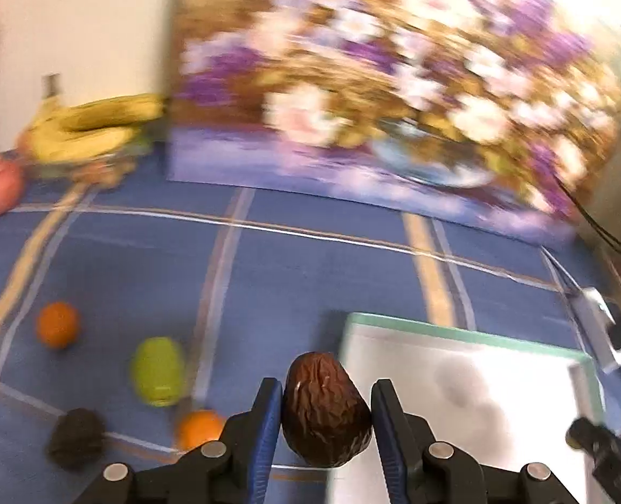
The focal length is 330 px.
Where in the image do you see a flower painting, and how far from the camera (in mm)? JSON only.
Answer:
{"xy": [371, 61], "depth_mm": 300}

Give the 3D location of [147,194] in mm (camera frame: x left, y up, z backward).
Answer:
(193, 74, -360)

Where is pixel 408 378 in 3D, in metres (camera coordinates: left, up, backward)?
(-0.080, -0.101, -0.247)

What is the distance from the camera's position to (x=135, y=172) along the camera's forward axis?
388mm

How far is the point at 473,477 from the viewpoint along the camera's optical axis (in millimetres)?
56

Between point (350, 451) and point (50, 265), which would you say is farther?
point (50, 265)

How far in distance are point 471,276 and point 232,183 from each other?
29.4cm

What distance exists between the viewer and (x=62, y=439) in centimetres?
15.1

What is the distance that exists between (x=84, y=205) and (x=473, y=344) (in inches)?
17.65

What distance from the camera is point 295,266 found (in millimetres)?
312

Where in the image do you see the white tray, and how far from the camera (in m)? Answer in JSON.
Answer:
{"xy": [457, 390], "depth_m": 0.245}

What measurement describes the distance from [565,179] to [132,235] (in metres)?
0.545

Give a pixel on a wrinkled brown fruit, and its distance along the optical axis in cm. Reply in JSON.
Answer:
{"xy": [325, 408], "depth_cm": 10.1}

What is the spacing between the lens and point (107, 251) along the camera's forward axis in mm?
292

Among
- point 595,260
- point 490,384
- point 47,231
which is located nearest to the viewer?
point 490,384

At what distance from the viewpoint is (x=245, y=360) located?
24.2 centimetres

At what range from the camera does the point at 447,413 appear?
0.754 feet

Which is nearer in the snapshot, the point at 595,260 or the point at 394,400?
the point at 394,400

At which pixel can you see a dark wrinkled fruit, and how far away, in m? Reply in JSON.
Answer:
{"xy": [76, 438], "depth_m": 0.153}

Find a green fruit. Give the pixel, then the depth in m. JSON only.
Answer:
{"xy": [158, 371], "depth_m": 0.194}

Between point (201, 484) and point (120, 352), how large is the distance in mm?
215

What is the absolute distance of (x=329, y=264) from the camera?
1.052ft
